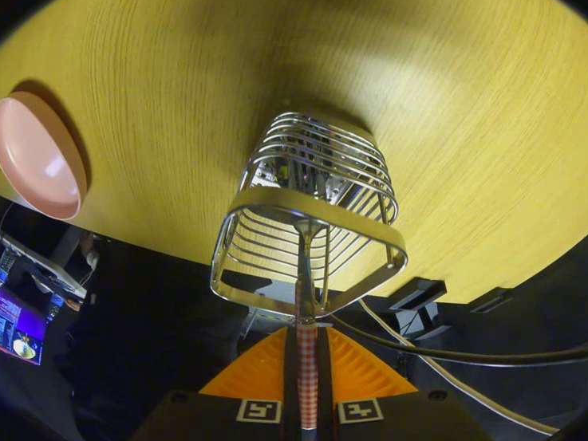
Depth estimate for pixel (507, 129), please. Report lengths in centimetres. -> 12.2 cm
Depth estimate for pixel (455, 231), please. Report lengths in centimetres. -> 21.5 cm
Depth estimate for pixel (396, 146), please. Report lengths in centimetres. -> 15.6 cm
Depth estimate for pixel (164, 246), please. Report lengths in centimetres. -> 31.5 cm
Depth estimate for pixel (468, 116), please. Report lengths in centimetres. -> 12.5 cm
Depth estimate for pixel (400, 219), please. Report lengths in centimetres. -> 21.2 cm
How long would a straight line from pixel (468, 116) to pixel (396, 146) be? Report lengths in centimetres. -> 5.6 cm
